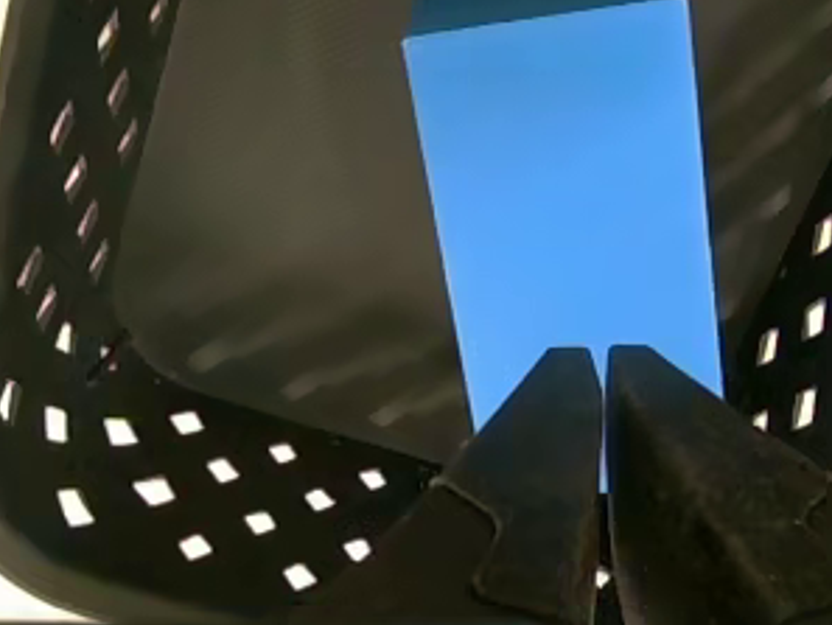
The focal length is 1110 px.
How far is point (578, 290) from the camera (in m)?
0.162
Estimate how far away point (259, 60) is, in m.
0.194
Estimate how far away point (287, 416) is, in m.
0.219
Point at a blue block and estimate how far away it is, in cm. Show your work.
Position in the image: (553, 77)
Endpoints: (436, 209), (702, 169)
Size in pixels = √((702 − 436)² + (209 − 169)²) = 269 px
True size ≈ 3.8 cm
Depth = focal length × true size ÷ size in pixels = 1110 × 3.8 ÷ 269 = 15.7 cm
